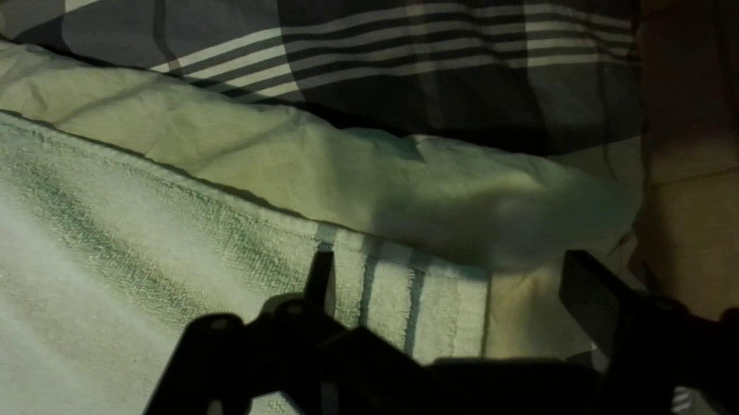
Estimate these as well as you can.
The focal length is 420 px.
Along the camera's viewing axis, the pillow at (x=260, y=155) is 0.222 meters out.
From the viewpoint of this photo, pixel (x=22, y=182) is 0.242 meters away.
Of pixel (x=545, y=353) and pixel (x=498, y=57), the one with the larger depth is pixel (x=498, y=57).
